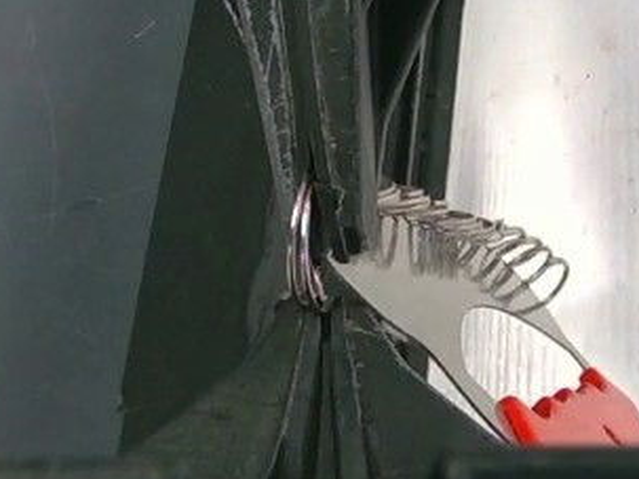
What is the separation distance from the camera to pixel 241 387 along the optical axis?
100 mm

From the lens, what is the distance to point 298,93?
12.9 centimetres

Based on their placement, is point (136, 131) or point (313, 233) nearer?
point (313, 233)

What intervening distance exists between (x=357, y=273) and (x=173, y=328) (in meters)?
0.28

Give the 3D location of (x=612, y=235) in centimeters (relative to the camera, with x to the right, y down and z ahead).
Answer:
(11.7, -0.2, 32.7)

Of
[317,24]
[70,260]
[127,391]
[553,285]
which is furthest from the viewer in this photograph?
[70,260]

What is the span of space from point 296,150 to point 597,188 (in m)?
0.23

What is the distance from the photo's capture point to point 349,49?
0.13m

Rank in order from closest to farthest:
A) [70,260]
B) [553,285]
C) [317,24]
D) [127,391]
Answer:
[317,24]
[553,285]
[127,391]
[70,260]

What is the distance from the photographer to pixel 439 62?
387 millimetres

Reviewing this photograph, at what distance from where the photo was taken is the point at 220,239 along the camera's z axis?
16.25 inches

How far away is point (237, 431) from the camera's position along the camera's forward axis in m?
0.09

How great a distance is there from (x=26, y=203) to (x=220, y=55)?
0.14 meters

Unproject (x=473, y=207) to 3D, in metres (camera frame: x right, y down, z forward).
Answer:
(0.067, -0.014, 0.358)

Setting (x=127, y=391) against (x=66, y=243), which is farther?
(x=66, y=243)

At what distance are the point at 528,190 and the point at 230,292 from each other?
14.8cm

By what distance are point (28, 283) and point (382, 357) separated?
1.293 feet

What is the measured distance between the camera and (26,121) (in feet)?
1.66

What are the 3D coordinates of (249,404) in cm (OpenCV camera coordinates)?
(-0.8, 1.8, 9.4)

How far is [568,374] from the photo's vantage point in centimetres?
31.9

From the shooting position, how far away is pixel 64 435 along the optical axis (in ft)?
1.39

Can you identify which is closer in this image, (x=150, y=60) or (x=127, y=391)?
(x=127, y=391)

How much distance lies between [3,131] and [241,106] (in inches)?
6.86
